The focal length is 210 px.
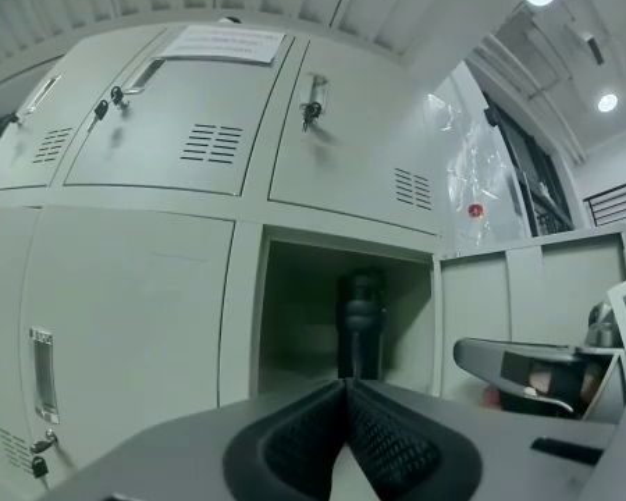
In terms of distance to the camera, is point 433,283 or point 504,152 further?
point 504,152

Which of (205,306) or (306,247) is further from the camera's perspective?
(306,247)

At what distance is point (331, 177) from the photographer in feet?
0.914

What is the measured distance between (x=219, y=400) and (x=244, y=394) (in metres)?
0.027

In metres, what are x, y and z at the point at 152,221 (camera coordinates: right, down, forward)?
(-0.180, -0.036, 0.214)

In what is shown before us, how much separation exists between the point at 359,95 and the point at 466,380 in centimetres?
50.8

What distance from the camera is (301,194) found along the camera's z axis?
262 millimetres

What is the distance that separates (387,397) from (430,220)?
0.297m

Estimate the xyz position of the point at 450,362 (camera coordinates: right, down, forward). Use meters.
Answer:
(0.195, 0.160, 0.236)

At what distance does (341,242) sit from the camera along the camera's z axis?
0.876 ft

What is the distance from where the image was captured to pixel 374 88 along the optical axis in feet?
1.211

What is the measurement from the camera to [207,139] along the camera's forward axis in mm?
256

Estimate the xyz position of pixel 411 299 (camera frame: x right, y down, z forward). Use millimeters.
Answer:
(204, 101, 399)

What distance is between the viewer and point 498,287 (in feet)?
0.674

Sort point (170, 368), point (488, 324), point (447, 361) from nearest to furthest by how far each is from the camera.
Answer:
1. point (170, 368)
2. point (488, 324)
3. point (447, 361)

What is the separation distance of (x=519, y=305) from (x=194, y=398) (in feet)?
1.253

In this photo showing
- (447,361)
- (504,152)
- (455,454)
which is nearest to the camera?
(455,454)

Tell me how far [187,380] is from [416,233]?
1.121ft

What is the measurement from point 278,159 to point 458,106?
2.067 meters

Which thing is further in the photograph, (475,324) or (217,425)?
(475,324)

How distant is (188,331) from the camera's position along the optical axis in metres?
0.193

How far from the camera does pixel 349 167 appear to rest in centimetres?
29.0

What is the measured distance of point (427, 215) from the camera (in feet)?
0.994
